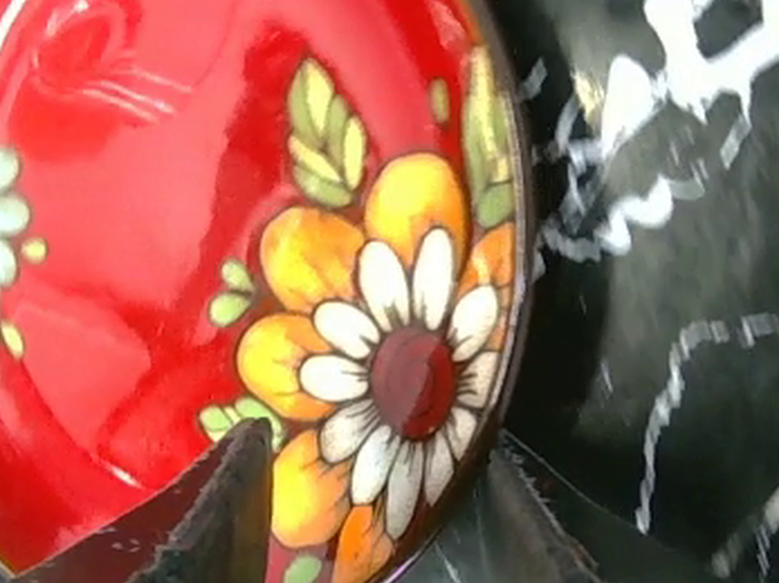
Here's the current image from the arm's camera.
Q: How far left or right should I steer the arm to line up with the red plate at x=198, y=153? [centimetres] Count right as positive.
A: -3.1
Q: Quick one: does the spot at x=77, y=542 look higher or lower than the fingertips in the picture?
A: lower
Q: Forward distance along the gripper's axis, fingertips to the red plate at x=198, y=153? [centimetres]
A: 4.9
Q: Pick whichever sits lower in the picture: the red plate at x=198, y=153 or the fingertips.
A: the fingertips
